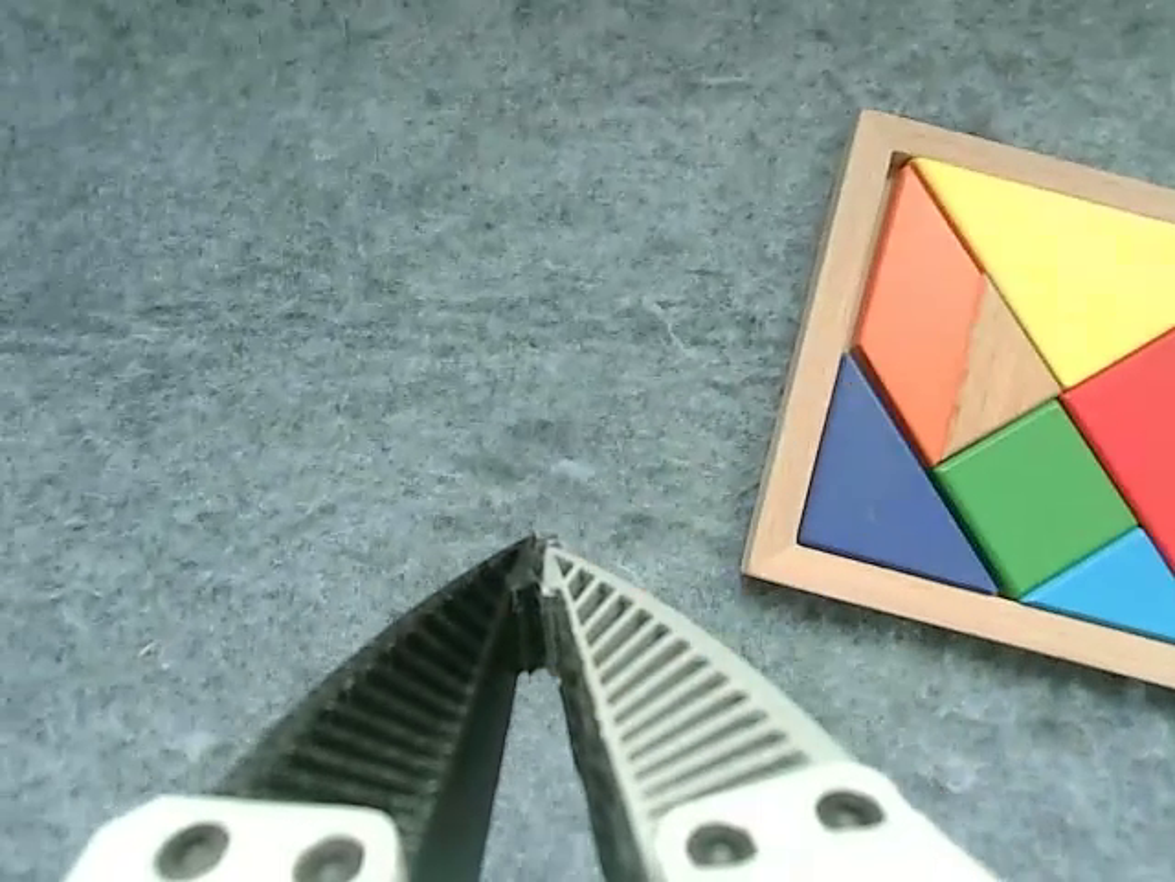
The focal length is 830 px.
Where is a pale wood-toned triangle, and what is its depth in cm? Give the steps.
Location: (1001, 368)
Edge pixels: (965, 366), (1058, 389)
Span in pixels = √((1058 - 965)² + (389 - 366)²) = 96 px
Actual span ≈ 2.2 cm
Distance = focal length · actual span / span in pixels = 830 · 2.2 / 96 = 19.0 cm
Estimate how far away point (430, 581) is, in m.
0.198
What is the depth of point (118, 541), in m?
0.199
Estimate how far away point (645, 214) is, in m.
0.213
